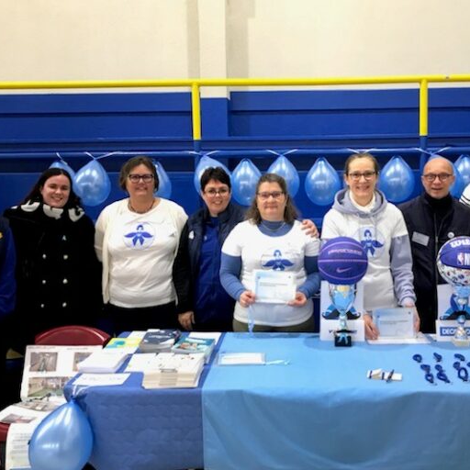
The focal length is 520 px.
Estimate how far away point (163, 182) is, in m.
3.148
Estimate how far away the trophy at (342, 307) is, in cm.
198.2
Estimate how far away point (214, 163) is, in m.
3.104
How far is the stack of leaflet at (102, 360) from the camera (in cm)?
178.1
